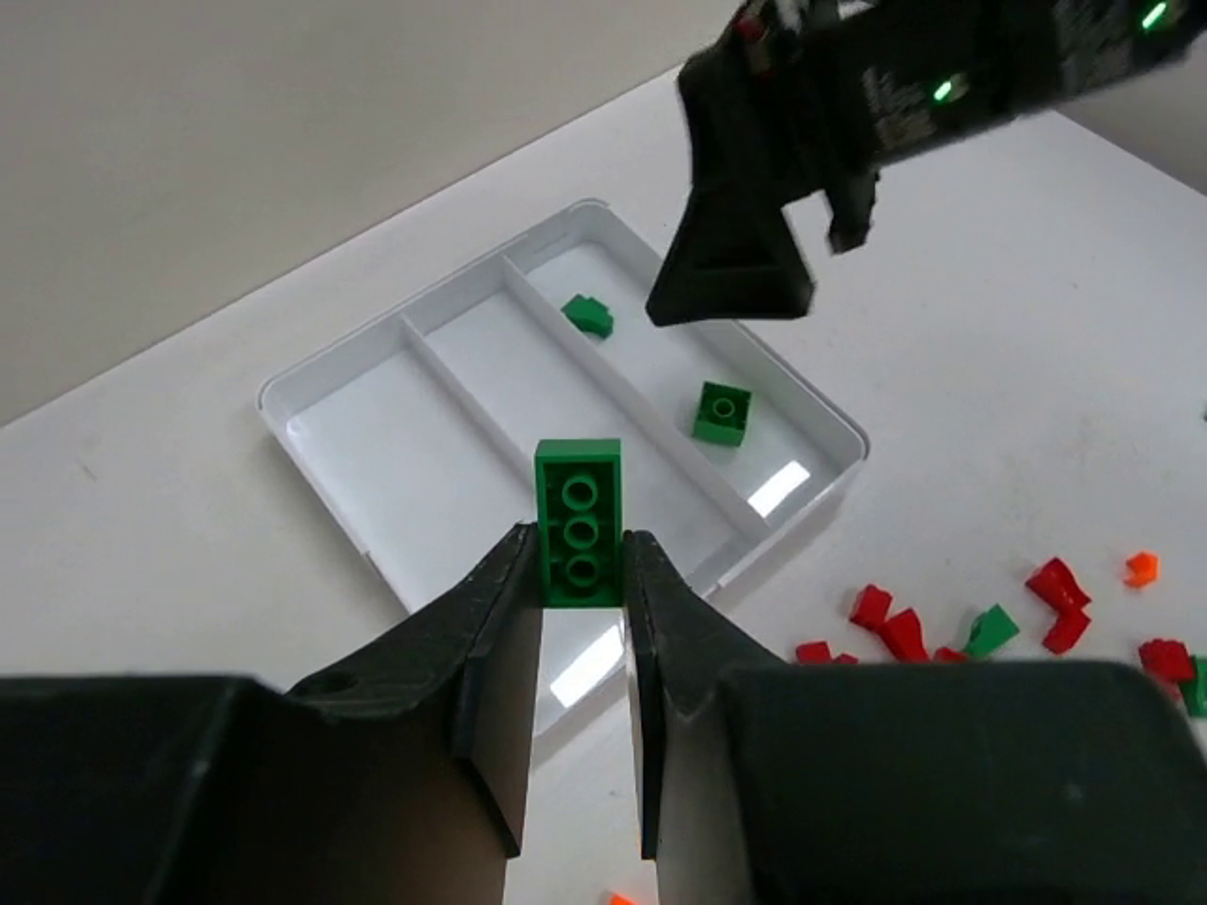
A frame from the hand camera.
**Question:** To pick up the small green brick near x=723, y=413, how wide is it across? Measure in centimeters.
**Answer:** about 3.1 centimeters

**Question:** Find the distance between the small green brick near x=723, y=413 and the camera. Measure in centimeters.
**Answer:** about 46.8 centimeters

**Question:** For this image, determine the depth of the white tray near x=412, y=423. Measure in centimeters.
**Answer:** about 47.0 centimeters

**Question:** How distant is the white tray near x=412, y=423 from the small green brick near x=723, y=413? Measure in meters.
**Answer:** about 0.198 meters

